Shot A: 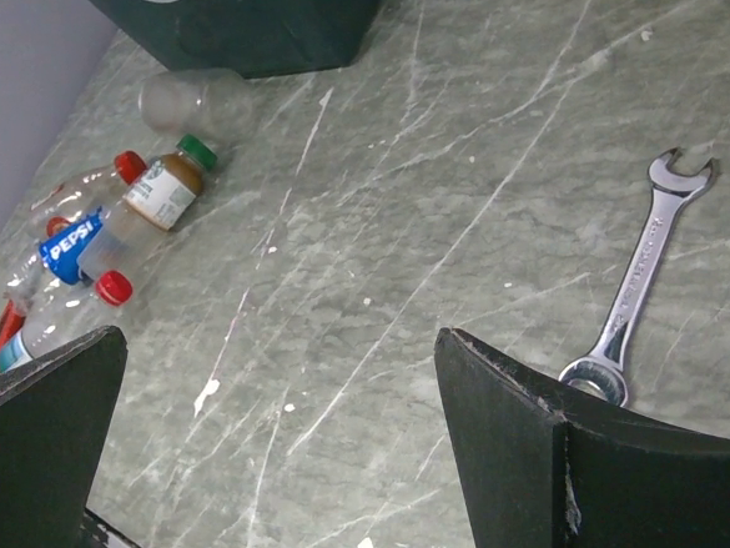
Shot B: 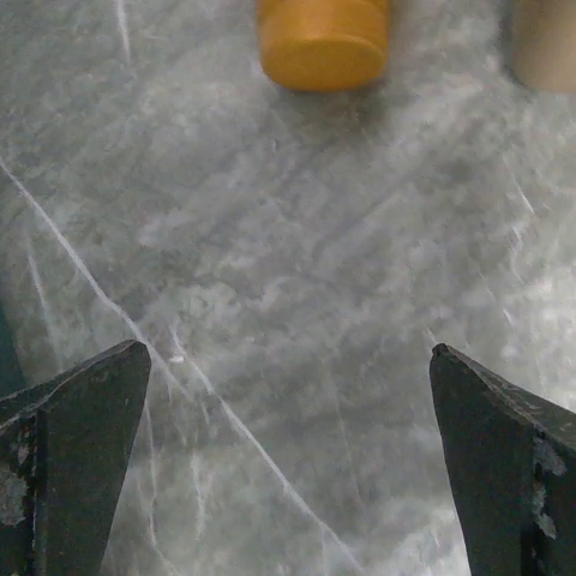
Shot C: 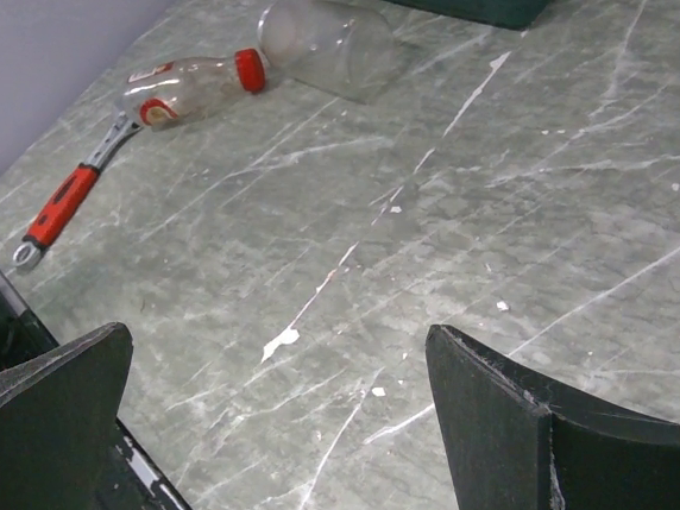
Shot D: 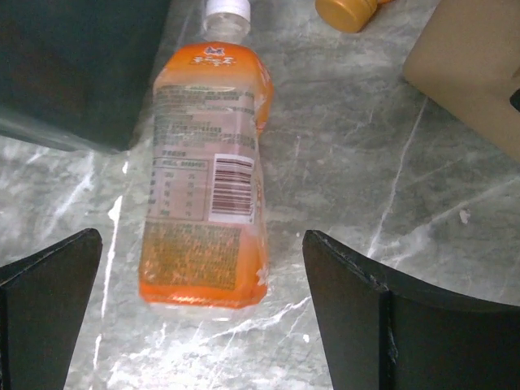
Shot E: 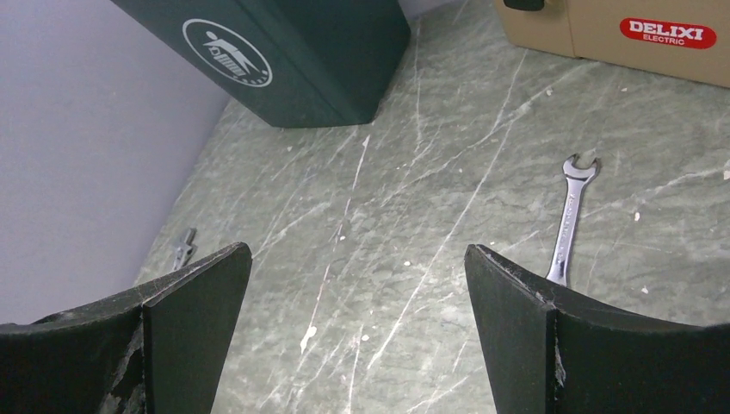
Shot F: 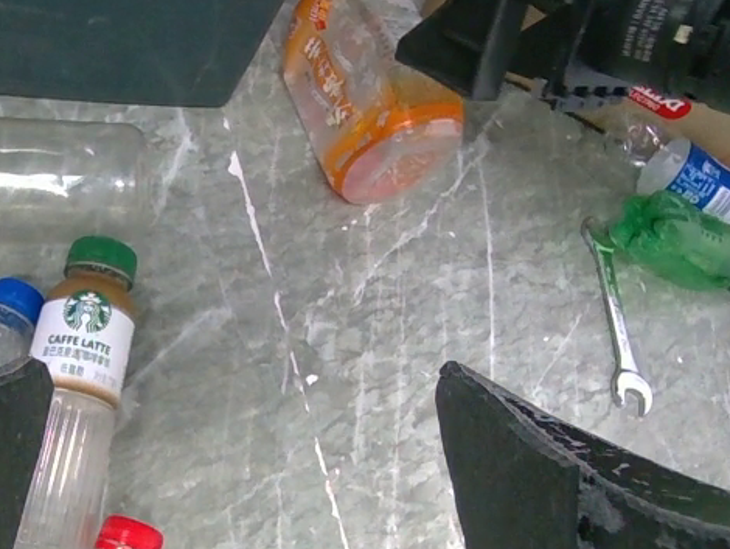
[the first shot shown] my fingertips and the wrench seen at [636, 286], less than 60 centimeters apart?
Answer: Yes
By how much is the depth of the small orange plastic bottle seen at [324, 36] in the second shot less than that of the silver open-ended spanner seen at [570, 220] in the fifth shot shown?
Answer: 20.9 centimeters
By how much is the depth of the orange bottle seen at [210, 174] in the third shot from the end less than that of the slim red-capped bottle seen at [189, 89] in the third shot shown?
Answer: 36.2 centimeters
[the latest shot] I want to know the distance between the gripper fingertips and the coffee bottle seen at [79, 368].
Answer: 21.4 centimeters
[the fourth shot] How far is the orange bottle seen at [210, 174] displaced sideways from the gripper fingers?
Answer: 0.4 centimeters to the right
